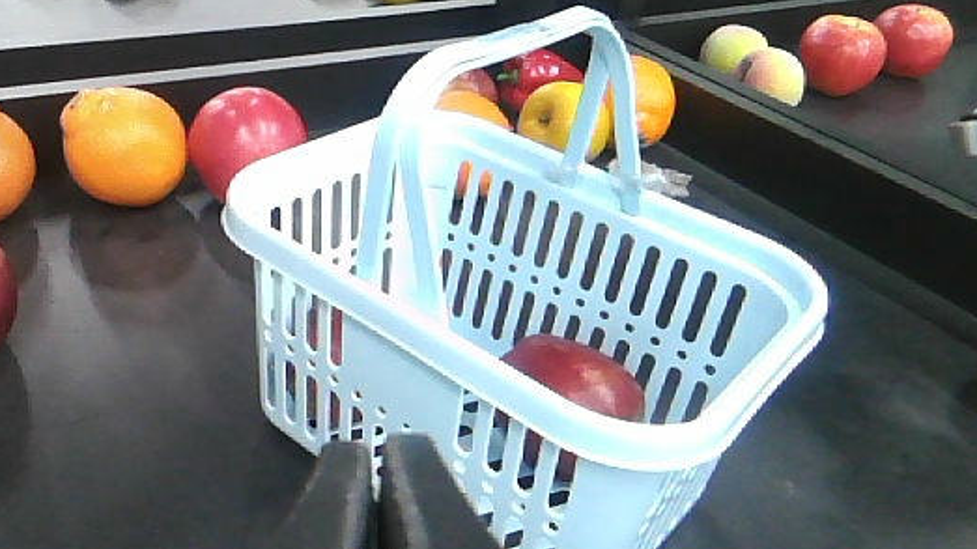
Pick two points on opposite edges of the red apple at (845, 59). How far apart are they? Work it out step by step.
Physical span ≈ 9.3 cm
Opposite edges: (831, 15), (855, 89)
Apparent span = √((855 − 831)² + (89 − 15)²) = 78 px
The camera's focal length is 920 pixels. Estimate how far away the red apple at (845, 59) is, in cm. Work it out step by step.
Distance = focal length × physical span / apparent span = 920 × 9.3 / 78 = 109.7 cm
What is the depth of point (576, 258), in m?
0.544
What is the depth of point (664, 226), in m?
0.507
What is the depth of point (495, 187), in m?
0.565
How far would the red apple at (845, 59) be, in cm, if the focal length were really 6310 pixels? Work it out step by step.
Distance = focal length × physical span / apparent span = 6310 × 9.3 / 78 = 752.3 cm
